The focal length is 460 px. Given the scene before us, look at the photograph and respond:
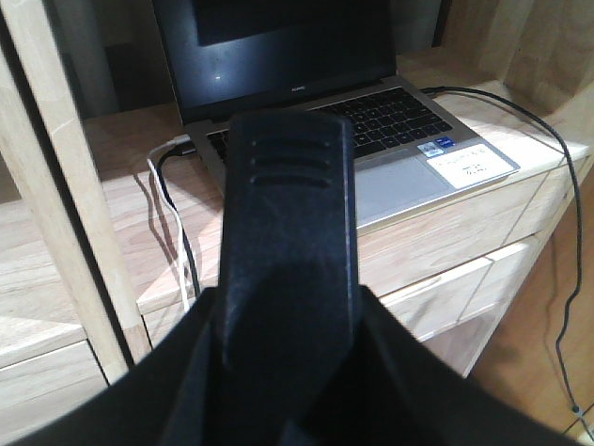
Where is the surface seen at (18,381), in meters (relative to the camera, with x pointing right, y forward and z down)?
(-0.219, 0.366, 0.124)

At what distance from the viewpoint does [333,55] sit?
1.930ft

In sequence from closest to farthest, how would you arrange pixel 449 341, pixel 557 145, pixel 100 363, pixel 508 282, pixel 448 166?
pixel 100 363, pixel 448 166, pixel 557 145, pixel 508 282, pixel 449 341

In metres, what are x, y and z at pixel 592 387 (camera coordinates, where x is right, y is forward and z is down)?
(0.504, 0.817, 0.279)

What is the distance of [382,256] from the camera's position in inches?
20.00

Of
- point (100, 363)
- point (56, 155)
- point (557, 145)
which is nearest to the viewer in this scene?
point (56, 155)

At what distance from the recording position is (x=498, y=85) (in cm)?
66.1

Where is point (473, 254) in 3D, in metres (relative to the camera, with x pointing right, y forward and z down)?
(0.231, 0.619, 0.041)

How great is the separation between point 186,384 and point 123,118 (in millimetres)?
548

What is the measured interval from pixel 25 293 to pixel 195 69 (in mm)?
295

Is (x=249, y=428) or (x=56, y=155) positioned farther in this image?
(x=56, y=155)

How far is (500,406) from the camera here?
72 millimetres

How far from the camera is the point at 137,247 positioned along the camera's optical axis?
1.376 feet

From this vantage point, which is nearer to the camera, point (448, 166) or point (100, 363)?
point (100, 363)

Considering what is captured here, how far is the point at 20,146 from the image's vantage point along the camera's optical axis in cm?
24.9

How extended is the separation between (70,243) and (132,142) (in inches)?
9.99

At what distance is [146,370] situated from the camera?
8.1cm

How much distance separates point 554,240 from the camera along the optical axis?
0.73m

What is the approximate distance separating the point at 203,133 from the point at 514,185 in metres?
0.36

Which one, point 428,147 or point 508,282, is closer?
point 428,147

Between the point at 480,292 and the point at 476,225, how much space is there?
0.19 meters

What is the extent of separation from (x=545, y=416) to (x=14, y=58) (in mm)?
1083

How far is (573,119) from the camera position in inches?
23.35
